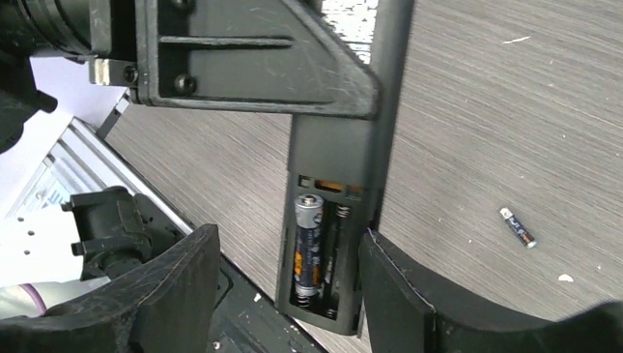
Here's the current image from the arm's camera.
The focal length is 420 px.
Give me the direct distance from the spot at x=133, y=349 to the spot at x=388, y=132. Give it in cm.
Looks like 10.5 cm.
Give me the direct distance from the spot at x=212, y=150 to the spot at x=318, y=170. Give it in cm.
Looks like 41.6 cm.
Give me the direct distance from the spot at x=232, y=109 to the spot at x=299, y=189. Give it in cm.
Looks like 3.8 cm.
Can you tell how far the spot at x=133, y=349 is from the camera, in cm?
Around 7.0 cm.
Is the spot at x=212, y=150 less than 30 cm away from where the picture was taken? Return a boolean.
False
